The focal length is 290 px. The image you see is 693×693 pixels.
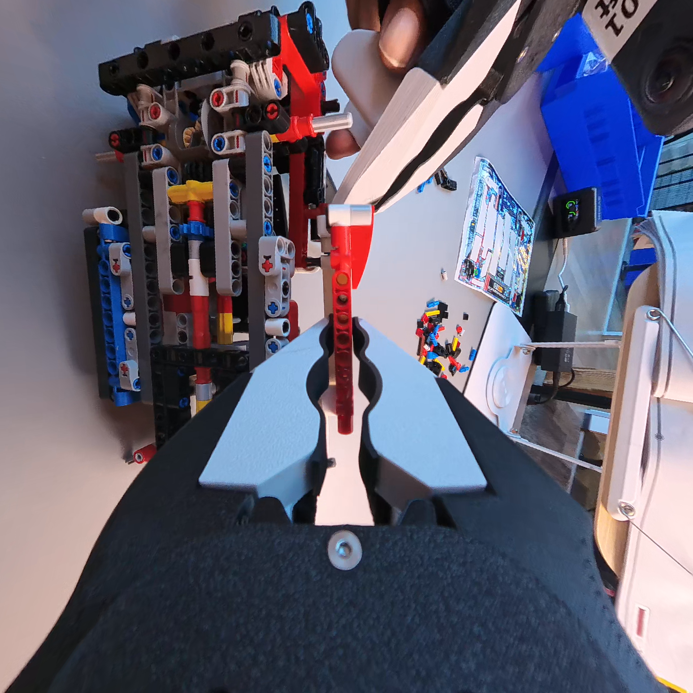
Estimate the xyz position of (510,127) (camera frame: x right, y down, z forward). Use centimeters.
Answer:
(23.6, -31.4, 41.7)

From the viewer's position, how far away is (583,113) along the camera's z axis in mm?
445

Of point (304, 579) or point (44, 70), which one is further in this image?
point (44, 70)

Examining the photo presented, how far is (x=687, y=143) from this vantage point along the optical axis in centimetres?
380.1

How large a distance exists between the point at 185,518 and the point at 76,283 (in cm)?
16.2

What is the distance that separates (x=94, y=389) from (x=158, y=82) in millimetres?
153

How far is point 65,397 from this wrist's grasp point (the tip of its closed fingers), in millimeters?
155

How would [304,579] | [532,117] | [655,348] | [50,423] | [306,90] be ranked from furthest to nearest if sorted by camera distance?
[532,117]
[655,348]
[50,423]
[306,90]
[304,579]

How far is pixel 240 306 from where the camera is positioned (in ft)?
0.46

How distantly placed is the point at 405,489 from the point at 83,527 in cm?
19.8

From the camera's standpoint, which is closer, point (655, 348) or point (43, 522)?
point (43, 522)

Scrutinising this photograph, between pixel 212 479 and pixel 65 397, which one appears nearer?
pixel 212 479

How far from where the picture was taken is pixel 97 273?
141 millimetres

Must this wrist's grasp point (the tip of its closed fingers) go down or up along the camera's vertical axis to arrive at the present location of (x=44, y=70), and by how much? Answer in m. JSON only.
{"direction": "up", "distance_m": 0.120}

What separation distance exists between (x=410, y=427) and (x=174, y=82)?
0.17 meters

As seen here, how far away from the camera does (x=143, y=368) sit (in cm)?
14.0

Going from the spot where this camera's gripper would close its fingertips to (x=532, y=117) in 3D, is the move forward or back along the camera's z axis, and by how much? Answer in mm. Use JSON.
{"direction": "forward", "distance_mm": 304}

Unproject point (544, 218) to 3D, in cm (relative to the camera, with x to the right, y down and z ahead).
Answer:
(34.8, -22.6, 51.2)

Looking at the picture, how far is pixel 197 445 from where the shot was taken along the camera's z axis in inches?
2.83

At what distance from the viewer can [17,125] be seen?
5.41 inches

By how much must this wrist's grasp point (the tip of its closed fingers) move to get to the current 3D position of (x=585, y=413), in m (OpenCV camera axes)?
(2.586, 0.738, 2.987)

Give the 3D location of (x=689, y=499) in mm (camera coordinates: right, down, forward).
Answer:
(305, 136, 258)

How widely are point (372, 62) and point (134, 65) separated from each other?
0.10m

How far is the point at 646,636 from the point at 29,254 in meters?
0.55

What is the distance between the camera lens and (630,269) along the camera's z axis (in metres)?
3.81

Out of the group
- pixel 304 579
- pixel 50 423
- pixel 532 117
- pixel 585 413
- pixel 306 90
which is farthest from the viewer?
pixel 585 413

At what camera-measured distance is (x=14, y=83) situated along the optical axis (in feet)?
0.45
